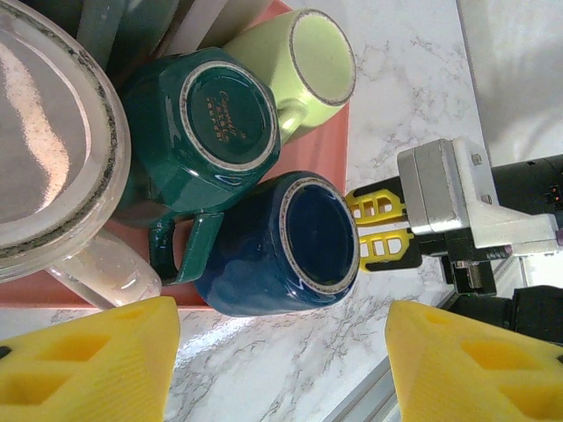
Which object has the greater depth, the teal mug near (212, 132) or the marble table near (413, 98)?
The marble table

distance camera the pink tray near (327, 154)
Roughly 346 mm

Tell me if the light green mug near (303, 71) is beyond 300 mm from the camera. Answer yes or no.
No

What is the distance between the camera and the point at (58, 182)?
Roughly 99 mm

